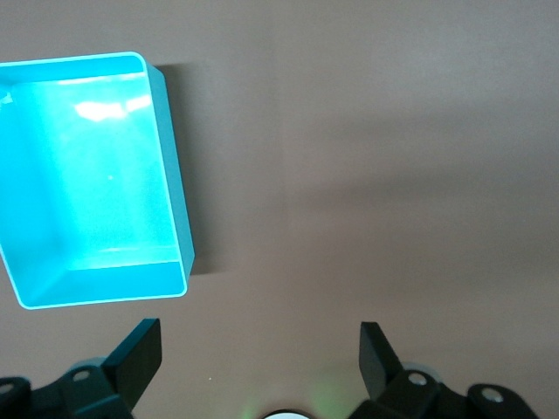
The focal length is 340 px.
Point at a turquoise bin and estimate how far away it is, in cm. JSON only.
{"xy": [96, 229], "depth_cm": 55.2}
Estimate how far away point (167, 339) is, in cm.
61.9
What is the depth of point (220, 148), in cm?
52.0
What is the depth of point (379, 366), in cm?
11.8
